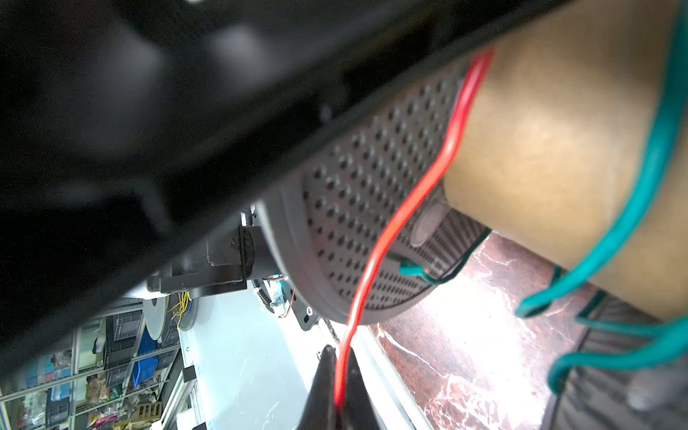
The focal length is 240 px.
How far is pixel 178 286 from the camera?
213 millimetres

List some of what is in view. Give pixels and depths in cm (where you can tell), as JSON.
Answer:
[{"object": "cardboard core", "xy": [540, 148], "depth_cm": 6.2}, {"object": "red cable", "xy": [387, 230]}]

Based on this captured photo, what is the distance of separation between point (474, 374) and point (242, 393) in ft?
1.29

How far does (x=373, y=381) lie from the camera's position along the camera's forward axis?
0.24 m

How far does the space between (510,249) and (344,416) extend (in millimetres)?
161

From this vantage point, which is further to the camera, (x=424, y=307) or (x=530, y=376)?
(x=424, y=307)

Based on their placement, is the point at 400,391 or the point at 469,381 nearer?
the point at 469,381

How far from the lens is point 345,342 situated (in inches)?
2.75

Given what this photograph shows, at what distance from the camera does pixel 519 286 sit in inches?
6.43

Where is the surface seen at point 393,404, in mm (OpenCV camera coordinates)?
(54, 162, 223)

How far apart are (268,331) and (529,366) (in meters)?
0.32

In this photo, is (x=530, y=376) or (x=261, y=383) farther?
(x=261, y=383)

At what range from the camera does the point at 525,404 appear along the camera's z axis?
158 mm

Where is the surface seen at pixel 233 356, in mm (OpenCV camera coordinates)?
(-185, 239, 442)

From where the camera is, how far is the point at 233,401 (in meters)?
0.44

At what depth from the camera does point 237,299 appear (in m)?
0.44

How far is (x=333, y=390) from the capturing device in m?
0.07

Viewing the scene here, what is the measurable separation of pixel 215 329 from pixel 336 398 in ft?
1.76
